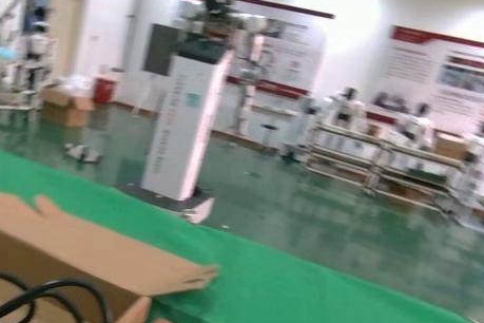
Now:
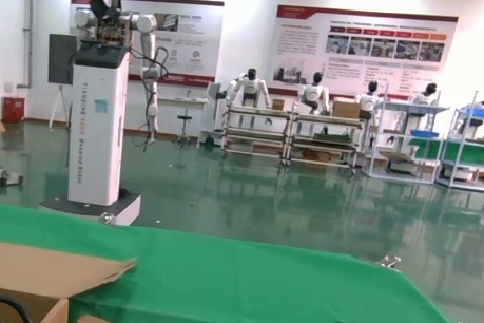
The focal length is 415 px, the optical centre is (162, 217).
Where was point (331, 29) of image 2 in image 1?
[450, 59]
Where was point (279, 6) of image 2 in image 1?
[396, 27]
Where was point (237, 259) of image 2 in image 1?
[327, 290]
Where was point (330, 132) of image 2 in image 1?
[425, 169]
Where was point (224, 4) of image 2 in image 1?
[334, 17]
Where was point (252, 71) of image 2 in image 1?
[351, 91]
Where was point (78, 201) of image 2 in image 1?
[150, 190]
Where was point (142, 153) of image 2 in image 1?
[222, 155]
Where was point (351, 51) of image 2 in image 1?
[468, 86]
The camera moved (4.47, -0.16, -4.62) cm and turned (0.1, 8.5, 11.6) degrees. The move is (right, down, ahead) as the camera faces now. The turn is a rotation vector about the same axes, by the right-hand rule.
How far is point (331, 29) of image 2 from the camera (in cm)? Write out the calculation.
Same point in image 1: (450, 59)
Lens distortion: small
With the camera's turn undone = (450, 59) rotated by (-0.1, -8.5, -11.6) degrees = (334, 28)
Parallax in x = 334 − 331 = 3 px, too small to triangulate
Depth by eye ≈ 585.4 cm
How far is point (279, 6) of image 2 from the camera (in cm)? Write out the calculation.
Same point in image 1: (396, 27)
Lens distortion: small
With the camera's turn undone = (396, 27) rotated by (-0.1, -8.5, -11.6) degrees = (282, 5)
Parallax in x = 282 − 279 = 3 px, too small to triangulate
Depth by eye ≈ 593.8 cm
